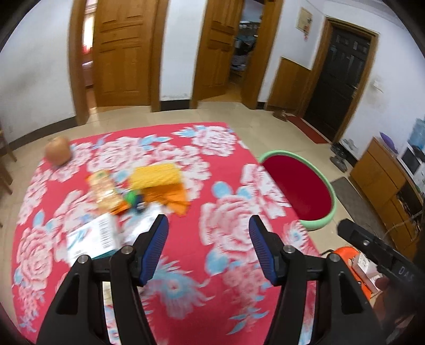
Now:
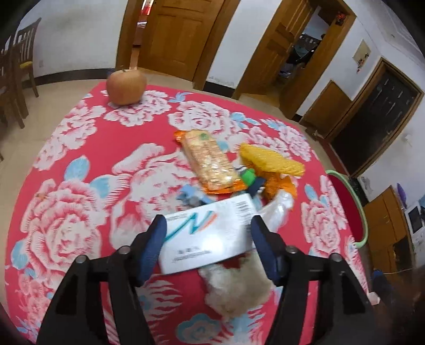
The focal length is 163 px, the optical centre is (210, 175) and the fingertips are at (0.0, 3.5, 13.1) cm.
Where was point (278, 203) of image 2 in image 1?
[143, 216]
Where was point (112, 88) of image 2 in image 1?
[49, 156]
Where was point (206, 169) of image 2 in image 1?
[98, 201]
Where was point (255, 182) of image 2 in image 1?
[136, 200]
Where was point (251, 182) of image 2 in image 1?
[132, 201]
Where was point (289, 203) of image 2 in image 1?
[157, 212]
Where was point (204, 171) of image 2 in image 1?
[97, 202]
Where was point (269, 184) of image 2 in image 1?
[147, 198]
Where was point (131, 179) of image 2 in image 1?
[63, 218]
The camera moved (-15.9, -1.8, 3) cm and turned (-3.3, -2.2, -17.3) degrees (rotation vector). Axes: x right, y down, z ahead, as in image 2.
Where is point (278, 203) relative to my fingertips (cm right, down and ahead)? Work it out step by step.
Same point in image 1: (143, 216)
Lens distortion: too large to triangulate
Depth by eye: about 16.7 cm
Right of the camera: about 7.5 cm
Down from the camera: about 3.1 cm
Offset = (right, down, depth) - fingertips = (7.5, 3.1, 16.7) - (0.0, 3.5, 13.1) = (7.5, -0.4, 3.6) cm
Between the fingers? no
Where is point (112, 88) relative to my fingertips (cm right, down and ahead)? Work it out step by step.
Same point in image 1: (49, 156)
Lens distortion: too large to triangulate
Depth by eye: about 19.2 cm
Right of the camera: about -15.2 cm
Down from the camera: about -13.4 cm
Offset = (right, down, depth) - fingertips = (-15.2, -13.4, 19.2) - (0.0, 3.5, 13.1) = (-15.2, -16.9, 6.1) cm
Between the fingers? no
